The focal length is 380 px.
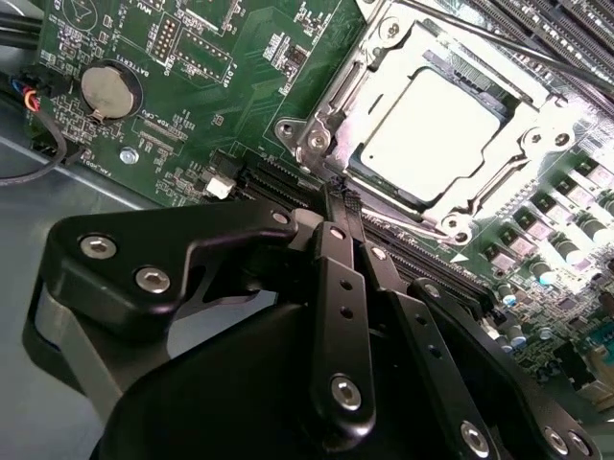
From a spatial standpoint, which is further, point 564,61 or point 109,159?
point 109,159

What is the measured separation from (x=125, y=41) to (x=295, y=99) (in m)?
0.067

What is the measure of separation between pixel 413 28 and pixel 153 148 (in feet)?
0.367

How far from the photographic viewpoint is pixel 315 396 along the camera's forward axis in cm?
6.0

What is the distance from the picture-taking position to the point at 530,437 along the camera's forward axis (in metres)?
0.077

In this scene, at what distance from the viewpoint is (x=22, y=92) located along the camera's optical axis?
13.3cm

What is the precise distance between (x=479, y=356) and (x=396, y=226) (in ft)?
0.280

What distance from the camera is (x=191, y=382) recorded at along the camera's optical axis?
62 millimetres

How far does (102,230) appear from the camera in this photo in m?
0.076

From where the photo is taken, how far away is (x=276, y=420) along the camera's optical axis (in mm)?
62

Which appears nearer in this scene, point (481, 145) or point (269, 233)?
point (269, 233)

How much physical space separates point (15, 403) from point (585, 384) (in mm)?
332

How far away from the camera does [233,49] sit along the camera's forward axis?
139 millimetres

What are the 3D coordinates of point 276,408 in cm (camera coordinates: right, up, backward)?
(-0.5, -3.1, -6.4)

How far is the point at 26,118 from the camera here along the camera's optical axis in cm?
15.9

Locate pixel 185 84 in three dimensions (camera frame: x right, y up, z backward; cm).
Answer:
(-4.7, 5.6, -14.7)

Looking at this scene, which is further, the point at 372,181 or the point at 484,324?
the point at 484,324

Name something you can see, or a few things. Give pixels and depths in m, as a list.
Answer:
- covered cpu (436, 134): 0.144 m
